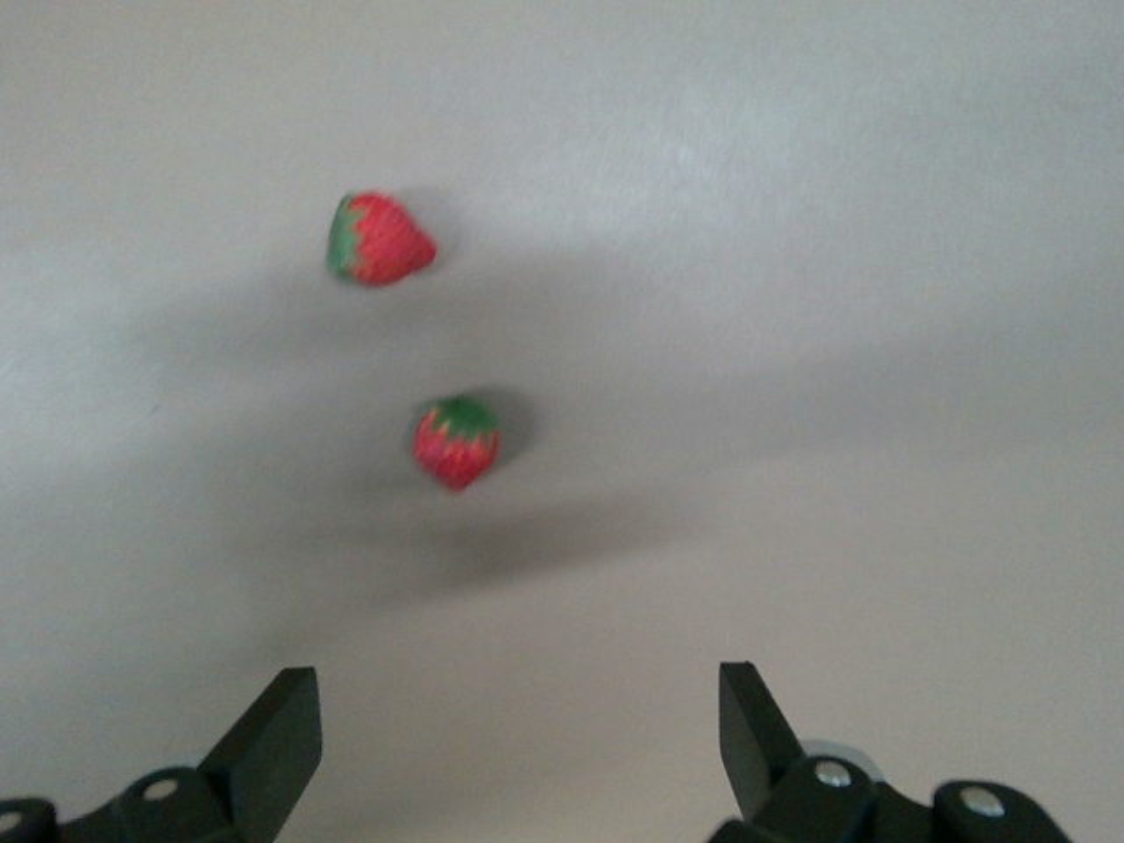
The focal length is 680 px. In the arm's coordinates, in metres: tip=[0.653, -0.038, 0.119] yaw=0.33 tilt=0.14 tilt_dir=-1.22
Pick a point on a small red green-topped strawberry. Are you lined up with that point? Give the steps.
Small red green-topped strawberry: at (459, 431)
Going straight down, the gripper lands at: (536, 489)
Error right in the image ≈ -0.028 m
Error up in the image ≈ 0.032 m
Image right, in the arm's axes = (cos(yaw), sin(yaw)) = (cos(0.33), sin(0.33)) = (0.946, 0.324)
Image up, in the arm's axes = (-sin(yaw), cos(yaw)) = (-0.324, 0.946)
Move = error right · image right + error up · image up = -0.028 · (0.946, 0.324) + 0.032 · (-0.324, 0.946) = (-0.037, 0.021) m
Goal = tip + move = (0.653, -0.038) + (-0.037, 0.021) = (0.616, -0.017) m
Length of the move = √((-0.037)² + 0.021²) = 0.043 m
Lined up (within 0.02 m)? 0.043 ≥ 0.02, so no
